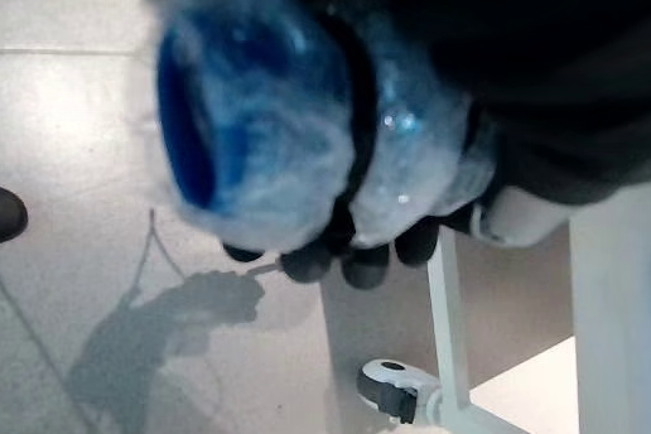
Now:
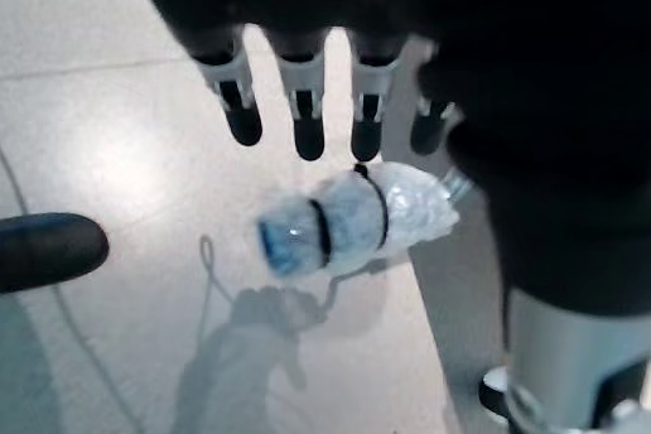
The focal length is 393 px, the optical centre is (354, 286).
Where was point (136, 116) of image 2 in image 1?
[68, 102]
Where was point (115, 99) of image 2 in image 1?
[49, 83]
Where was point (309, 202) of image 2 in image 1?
moved
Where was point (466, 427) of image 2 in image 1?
[343, 406]
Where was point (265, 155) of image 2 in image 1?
hidden
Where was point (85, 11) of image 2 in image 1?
out of view
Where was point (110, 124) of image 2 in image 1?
[41, 106]
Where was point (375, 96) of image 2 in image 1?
moved
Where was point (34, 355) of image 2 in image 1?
out of view
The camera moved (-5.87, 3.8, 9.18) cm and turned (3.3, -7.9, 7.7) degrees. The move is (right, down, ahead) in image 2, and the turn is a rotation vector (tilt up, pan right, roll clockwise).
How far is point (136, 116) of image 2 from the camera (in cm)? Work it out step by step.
In image 1: (68, 102)
Lens distortion: small
Corrected for the turn = (68, 102) rotated by (-3.3, 7.9, -7.7) degrees = (131, 175)
Disparity in y = 175 − 116 = 59 px
Pixels from centre = 175 − 286 = -111 px
Depth = (focal length × move down − pixels from centre × move ahead) / disparity = (393 × 3.8 − (-111) × 9.18) / 59 = (1493.4 − (-1018.98)) / 59 = 2512.38 / 59 = 42.6 cm
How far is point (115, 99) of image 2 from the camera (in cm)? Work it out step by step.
In image 1: (49, 83)
Lens distortion: small
Corrected for the turn = (49, 83) rotated by (-3.3, 7.9, -7.7) degrees = (114, 162)
Disparity in y = 162 − 99 = 63 px
Pixels from centre = 162 − 286 = -124 px
Depth = (focal length × move down − pixels from centre × move ahead) / disparity = (393 × 3.8 − (-124) × 9.18) / 63 = (1493.4 − (-1138.32)) / 63 = 2631.72 / 63 = 41.8 cm
